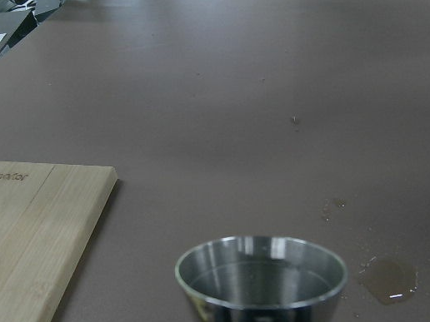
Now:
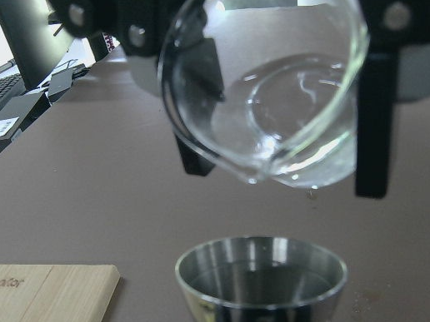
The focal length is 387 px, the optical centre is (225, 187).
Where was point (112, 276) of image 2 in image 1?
[111, 176]
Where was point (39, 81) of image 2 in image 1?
out of view
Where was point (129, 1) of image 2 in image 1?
moved
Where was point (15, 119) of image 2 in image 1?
[2, 35]
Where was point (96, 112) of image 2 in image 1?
[88, 32]
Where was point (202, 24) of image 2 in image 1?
moved
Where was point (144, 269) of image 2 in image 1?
[139, 173]
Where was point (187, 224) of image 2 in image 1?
[180, 138]
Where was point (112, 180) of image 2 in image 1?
[106, 96]
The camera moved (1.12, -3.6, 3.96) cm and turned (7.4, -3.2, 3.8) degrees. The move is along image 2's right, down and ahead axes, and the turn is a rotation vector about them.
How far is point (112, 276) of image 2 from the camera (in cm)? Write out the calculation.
In image 1: (111, 176)
Lens distortion: small
Without the rotation = (111, 176) rotated by (-7.4, 3.2, -3.8) degrees = (135, 233)
Parallax in y = 233 - 276 = -43 px
Pixels from centre = 233 - 187 = 46 px
Depth = (focal length × move down - pixels from centre × move ahead) / parallax = (387 × (-3.6) - 46 × 3.96) / (-43) = (-1393.2 - 182.16) / (-43) = -1575.36 / (-43) = 36.6 cm
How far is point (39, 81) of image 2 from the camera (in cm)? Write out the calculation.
In image 1: out of view, so can't triangulate
Depth by eye ≈ 78.4 cm
